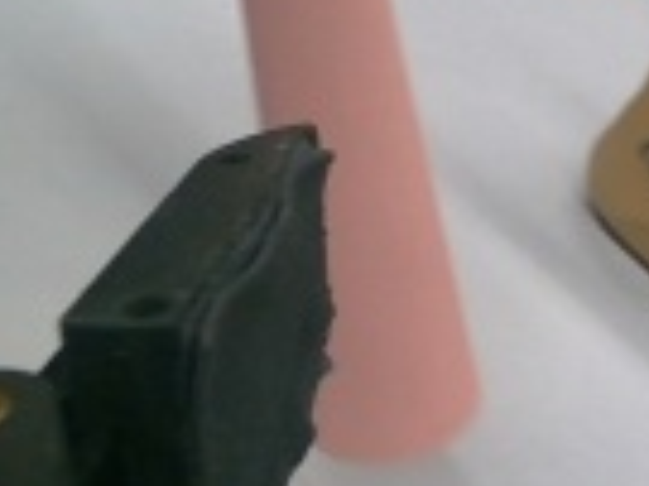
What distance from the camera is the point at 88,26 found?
0.33 meters

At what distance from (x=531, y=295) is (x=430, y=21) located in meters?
0.16

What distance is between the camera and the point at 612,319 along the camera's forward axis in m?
0.27

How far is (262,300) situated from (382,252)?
0.342ft

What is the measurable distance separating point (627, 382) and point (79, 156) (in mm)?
148

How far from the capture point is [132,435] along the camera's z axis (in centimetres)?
7.2

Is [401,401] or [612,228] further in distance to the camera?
[612,228]

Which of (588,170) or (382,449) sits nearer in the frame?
(382,449)

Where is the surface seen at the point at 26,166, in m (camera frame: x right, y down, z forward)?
(-0.069, -0.019, 0.271)

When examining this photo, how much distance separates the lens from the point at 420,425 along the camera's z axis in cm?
19.4

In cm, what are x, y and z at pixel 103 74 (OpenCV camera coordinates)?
(-6.0, -4.8, 31.1)

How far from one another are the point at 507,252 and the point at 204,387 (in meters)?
0.22

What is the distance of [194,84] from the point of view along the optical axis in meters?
0.32

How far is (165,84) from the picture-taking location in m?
0.32

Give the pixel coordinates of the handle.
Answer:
(348, 146)

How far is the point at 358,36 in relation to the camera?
178 mm

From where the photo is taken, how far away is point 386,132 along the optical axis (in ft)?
0.60
